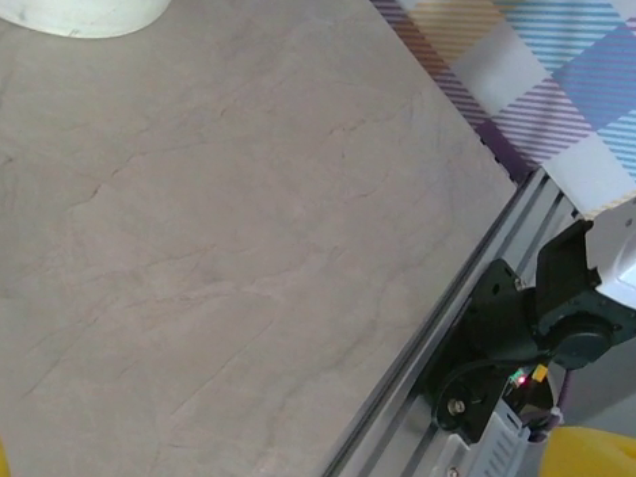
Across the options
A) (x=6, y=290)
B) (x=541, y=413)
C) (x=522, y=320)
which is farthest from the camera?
(x=541, y=413)

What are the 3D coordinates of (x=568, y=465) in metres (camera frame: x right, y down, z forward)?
(0.040, 0.037, 0.088)

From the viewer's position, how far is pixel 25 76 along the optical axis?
0.344 meters

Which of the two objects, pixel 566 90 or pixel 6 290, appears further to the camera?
pixel 566 90

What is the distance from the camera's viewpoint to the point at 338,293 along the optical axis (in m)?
0.427

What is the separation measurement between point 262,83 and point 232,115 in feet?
0.184

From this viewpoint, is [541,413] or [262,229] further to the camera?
[541,413]

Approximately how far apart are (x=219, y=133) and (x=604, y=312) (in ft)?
1.016

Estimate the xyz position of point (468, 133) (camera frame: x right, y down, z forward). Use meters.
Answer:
(0.177, -0.124, 0.653)

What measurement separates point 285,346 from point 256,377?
3.4 cm

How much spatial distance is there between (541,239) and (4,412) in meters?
0.582

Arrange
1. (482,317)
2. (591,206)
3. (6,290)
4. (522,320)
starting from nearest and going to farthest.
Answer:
1. (6,290)
2. (522,320)
3. (482,317)
4. (591,206)

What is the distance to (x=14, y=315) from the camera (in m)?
0.281

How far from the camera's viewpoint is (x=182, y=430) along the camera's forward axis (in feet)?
1.015

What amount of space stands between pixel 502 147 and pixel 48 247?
605 millimetres

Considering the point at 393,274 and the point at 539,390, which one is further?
the point at 539,390

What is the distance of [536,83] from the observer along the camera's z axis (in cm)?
67.8

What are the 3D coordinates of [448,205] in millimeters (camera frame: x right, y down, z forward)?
(133, -34, 567)

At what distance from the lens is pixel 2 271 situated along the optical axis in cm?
28.6

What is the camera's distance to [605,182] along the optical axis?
694 mm

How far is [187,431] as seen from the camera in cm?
31.1

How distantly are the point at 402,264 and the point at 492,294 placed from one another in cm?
10.5

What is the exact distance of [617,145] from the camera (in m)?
0.667
